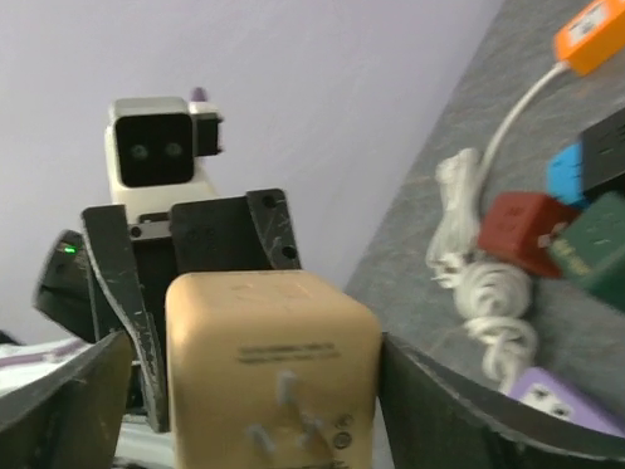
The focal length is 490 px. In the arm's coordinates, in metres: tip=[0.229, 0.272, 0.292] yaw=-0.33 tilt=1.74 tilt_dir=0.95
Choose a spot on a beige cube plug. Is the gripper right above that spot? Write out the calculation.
Beige cube plug: pixel (274, 351)
Going straight down, the gripper lands at: (253, 345)
Error right in the picture ~ 0.012 m
Error up in the picture ~ -0.018 m
Picture right, in the arm's axes = (cos(yaw), sin(yaw)) = (cos(-0.33), sin(-0.33)) = (0.946, -0.324)
Picture up, in the arm's axes = (-sin(yaw), cos(yaw)) = (0.324, 0.946)
Move = error right * picture right + error up * picture up = 0.012 * (0.946, -0.324) + (-0.018) * (0.324, 0.946) = (0.006, -0.021) m
Goal = tip + move = (0.229, 0.272) + (0.006, -0.021) = (0.235, 0.251) m
Length of the move = sqrt(0.006**2 + (-0.021)**2) = 0.022 m
Lined up (within 0.02 m)? 0.022 >= 0.02, so no
